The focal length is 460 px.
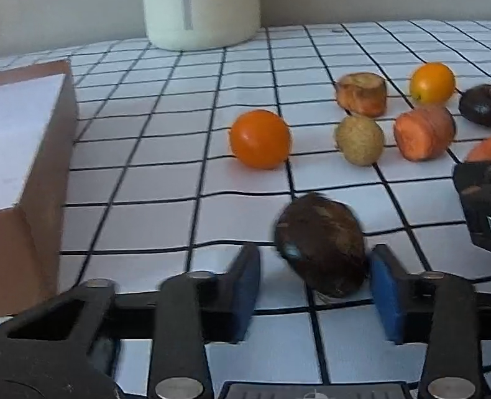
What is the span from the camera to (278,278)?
18.1 centimetres

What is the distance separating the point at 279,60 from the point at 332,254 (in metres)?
0.326

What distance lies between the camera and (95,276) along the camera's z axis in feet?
0.629

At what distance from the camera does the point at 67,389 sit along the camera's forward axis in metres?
0.064

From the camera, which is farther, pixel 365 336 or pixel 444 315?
pixel 365 336

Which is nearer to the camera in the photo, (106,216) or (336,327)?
(336,327)

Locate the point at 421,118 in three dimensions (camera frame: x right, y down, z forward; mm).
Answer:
(95, -44, 236)

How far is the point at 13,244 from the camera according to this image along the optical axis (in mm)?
154

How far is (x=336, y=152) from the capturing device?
10.49 inches

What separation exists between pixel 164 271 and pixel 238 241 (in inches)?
1.41

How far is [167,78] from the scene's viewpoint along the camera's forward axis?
0.417m

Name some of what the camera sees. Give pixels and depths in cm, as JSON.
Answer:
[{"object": "dark brown round fruit", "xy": [321, 252], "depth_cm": 14.7}]

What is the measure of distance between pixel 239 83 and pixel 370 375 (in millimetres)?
295

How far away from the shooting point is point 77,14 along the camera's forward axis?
0.577m

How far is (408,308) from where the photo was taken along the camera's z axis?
0.097 metres

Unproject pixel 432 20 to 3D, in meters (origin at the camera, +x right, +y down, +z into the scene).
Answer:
(0.258, -0.248, 0.575)

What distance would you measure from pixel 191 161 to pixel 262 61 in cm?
20.0

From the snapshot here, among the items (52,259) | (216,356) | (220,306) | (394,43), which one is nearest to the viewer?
(220,306)
